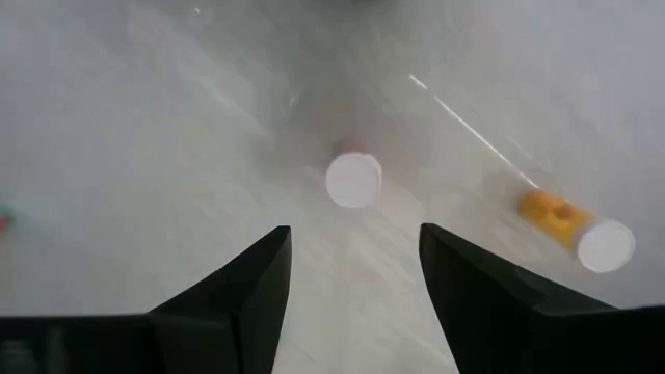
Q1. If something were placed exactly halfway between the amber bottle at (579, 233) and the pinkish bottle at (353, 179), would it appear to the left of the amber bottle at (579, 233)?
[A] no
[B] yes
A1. B

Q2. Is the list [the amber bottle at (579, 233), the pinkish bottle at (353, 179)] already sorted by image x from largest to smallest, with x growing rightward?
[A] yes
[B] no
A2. A

